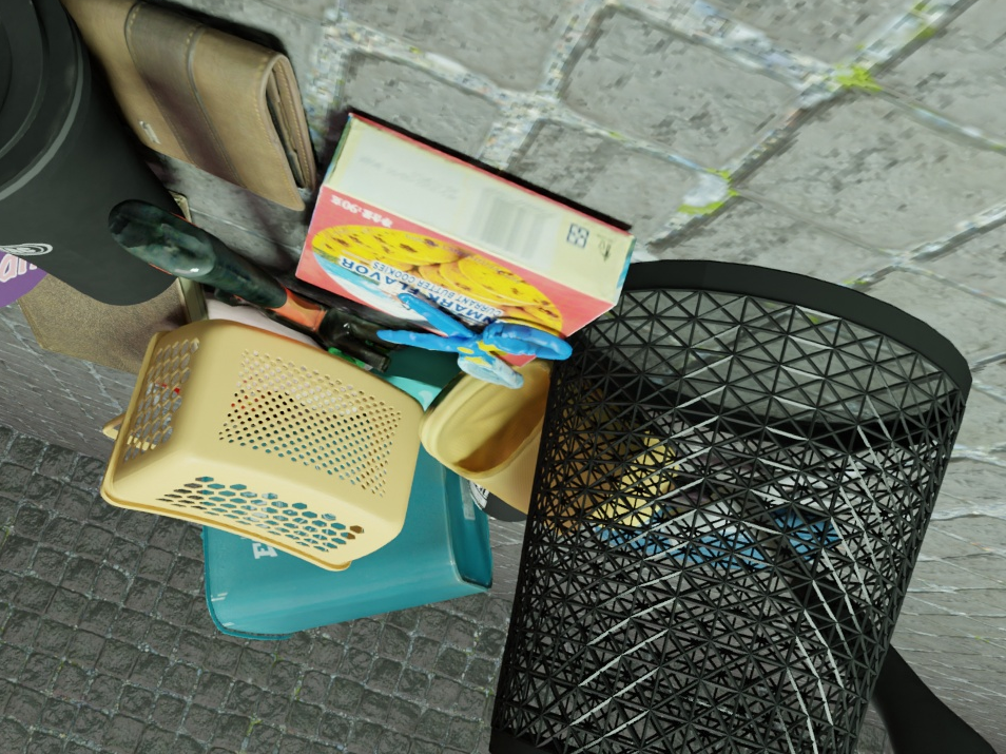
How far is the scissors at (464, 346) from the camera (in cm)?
52.9
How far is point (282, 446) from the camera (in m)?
0.600
